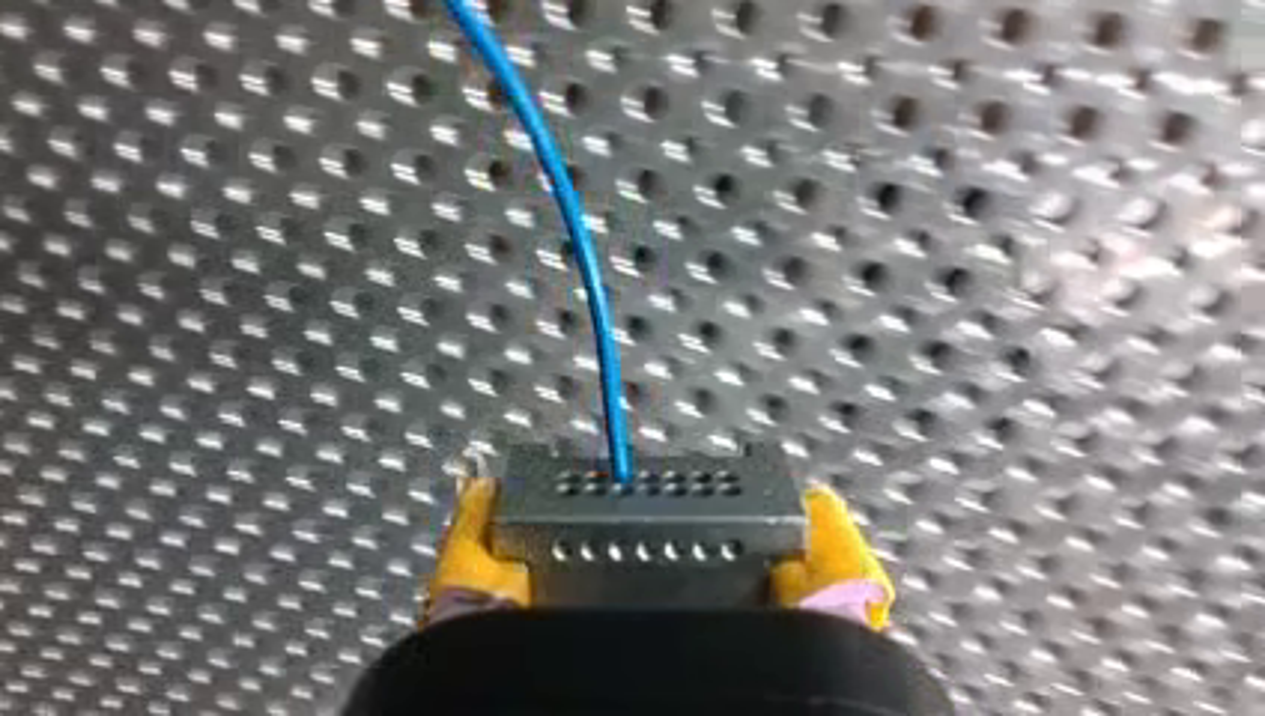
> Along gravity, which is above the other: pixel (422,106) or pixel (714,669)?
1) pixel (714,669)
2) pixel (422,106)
1
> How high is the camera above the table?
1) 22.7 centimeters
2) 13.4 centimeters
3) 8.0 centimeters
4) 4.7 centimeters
1
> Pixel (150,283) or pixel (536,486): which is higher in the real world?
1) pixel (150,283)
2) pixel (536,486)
2
